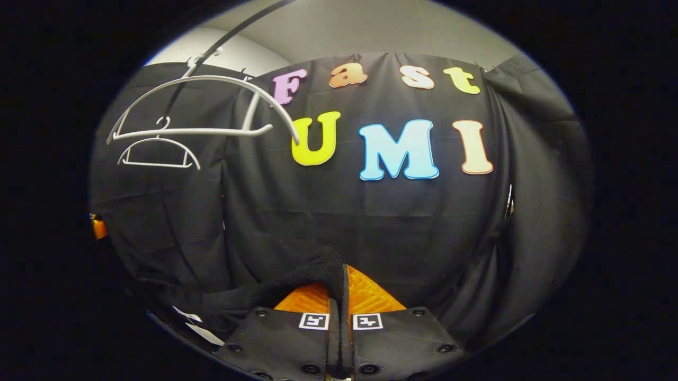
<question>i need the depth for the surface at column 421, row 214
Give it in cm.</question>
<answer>About 58 centimeters</answer>
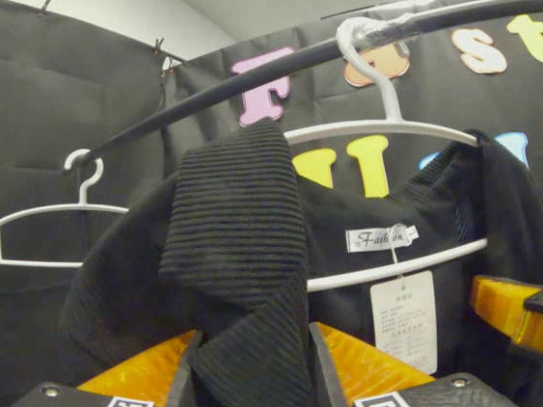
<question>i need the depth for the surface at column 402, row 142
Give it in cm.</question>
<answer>About 99 centimeters</answer>
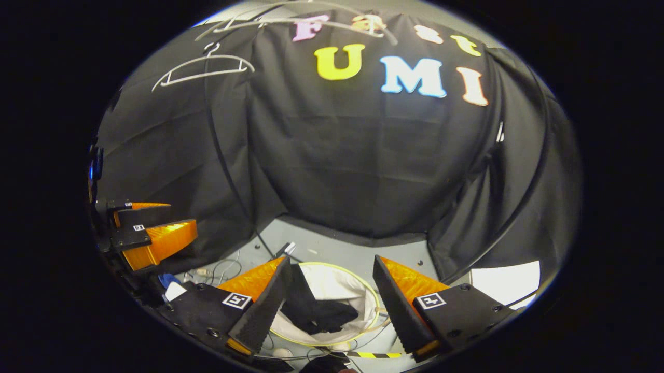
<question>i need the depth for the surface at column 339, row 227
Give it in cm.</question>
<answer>About 112 centimeters</answer>
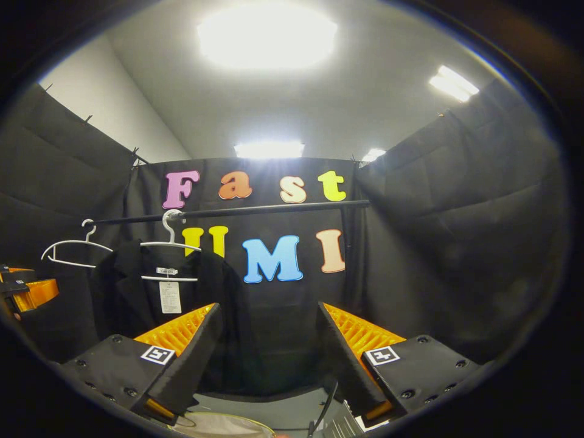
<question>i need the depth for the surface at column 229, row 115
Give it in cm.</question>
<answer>About 256 centimeters</answer>
